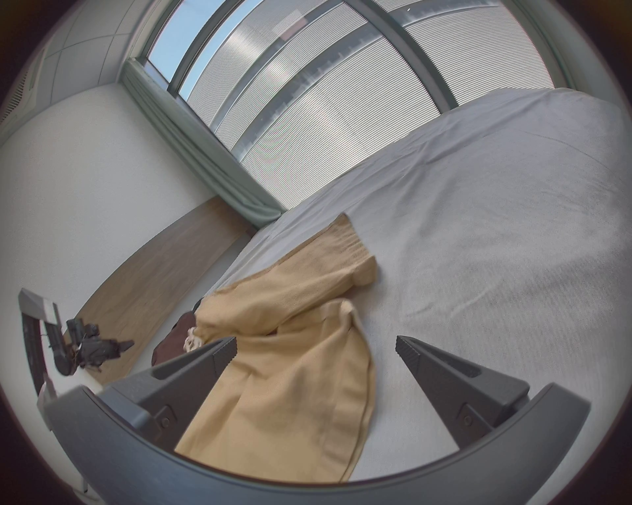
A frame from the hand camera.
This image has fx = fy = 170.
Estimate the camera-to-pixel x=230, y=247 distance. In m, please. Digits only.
1.187

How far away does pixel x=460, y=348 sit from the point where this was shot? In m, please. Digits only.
0.073

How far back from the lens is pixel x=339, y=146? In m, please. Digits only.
0.970

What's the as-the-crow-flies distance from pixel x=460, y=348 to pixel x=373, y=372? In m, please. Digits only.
0.056

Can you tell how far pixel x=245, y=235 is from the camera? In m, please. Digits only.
1.324

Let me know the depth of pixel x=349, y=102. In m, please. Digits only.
0.796

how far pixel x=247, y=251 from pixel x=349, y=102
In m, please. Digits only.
1.087

